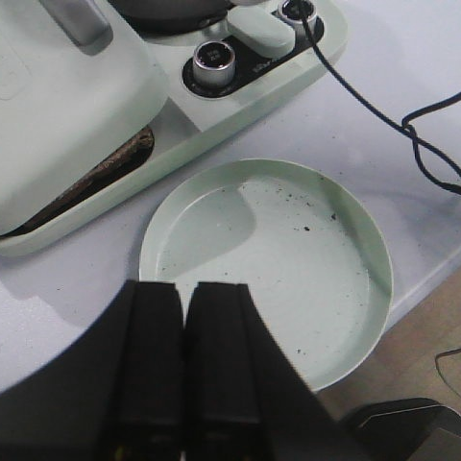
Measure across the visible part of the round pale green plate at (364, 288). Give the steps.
Real size ≈ 18.3 cm
Edge pixels: (175, 190), (385, 325)
Size in the image = √((385 - 175)² + (325 - 190)²) = 250 px
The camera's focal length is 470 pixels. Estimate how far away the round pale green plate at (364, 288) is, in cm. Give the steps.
Depth = focal length × real size / size in the image = 470 × 18.3 / 250 = 34.4 cm
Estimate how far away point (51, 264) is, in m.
0.381
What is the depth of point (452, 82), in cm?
44.4
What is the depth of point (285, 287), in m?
0.359
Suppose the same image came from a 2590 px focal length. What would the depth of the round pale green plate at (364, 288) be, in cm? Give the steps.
Depth = focal length × real size / size in the image = 2590 × 18.3 / 250 = 189.6 cm
